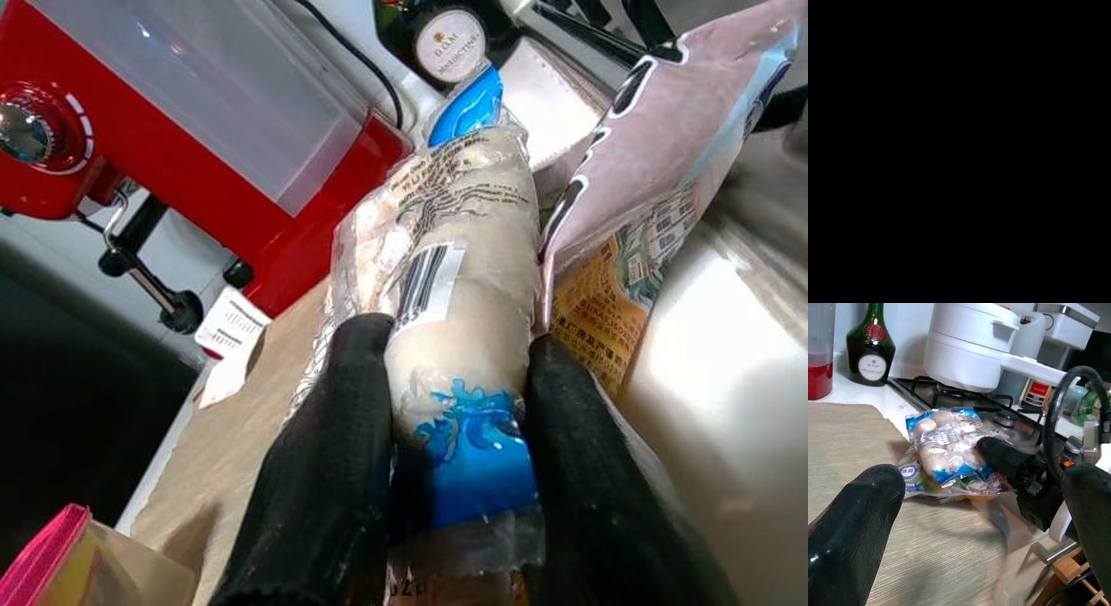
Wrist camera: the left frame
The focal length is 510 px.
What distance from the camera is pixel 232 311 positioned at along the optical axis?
0.438 m

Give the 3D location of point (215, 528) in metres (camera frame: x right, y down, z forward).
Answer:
(-0.099, 0.121, 0.263)

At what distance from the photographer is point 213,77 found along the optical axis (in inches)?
13.83

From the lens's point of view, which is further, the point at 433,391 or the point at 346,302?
the point at 346,302

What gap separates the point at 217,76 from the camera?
1.154 ft

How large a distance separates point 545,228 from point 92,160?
0.387 meters

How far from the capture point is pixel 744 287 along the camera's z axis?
0.359 ft

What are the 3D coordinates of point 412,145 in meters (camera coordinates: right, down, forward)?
(0.008, -0.139, 0.462)

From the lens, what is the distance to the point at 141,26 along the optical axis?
0.333 metres

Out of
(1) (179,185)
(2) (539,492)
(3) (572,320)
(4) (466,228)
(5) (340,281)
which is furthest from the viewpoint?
(1) (179,185)

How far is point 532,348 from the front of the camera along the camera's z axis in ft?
0.277

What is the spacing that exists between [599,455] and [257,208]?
0.366 m

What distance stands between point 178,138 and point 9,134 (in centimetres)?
11.4

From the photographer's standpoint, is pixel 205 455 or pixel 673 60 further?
pixel 205 455

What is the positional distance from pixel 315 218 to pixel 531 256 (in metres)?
0.313

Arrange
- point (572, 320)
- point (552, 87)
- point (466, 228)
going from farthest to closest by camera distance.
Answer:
point (552, 87), point (572, 320), point (466, 228)

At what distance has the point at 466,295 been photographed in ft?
0.254

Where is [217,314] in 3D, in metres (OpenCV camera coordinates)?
(-0.164, 0.016, 0.444)

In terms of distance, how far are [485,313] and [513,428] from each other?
1.7 centimetres

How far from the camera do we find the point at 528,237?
0.319 feet

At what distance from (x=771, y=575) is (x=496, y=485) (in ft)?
0.161

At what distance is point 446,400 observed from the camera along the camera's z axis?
0.070 metres

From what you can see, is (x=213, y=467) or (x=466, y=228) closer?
(x=466, y=228)
